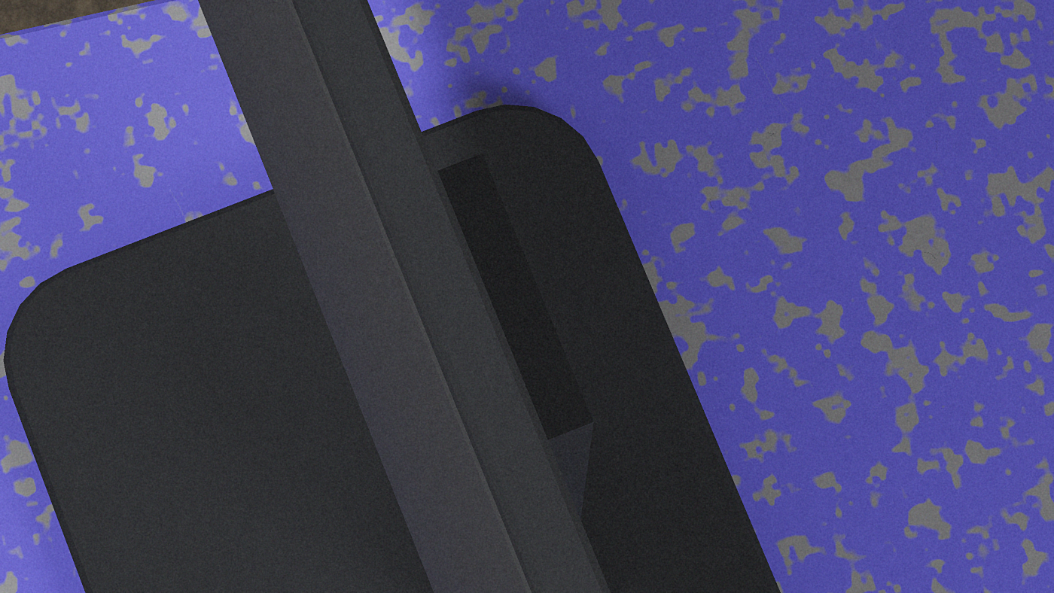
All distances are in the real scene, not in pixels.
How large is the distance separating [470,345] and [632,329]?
501mm

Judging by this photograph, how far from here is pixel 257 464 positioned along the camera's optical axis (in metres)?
0.880

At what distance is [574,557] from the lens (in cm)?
38.4

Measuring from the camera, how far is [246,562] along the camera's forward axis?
874 millimetres

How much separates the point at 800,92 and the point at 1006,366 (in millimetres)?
94

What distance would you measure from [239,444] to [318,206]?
0.343m

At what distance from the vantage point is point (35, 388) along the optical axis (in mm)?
885

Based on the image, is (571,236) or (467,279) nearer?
(467,279)

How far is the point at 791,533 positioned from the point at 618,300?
77 mm

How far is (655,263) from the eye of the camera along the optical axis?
904 millimetres

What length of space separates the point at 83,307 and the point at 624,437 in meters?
0.149

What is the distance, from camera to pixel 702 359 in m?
0.898

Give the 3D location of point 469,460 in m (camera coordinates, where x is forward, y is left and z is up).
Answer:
(0.404, 0.007, -0.020)

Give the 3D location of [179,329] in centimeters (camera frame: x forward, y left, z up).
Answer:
(88.8, 9.3, -0.9)

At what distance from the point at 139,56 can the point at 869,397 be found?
0.221 m

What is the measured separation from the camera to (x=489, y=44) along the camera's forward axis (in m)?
0.917

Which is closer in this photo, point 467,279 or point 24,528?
point 467,279

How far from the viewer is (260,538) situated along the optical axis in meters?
0.876

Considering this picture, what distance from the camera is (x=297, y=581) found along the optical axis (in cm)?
87.3

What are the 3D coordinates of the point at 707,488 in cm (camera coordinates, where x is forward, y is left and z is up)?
(88.0, -4.8, -5.1)
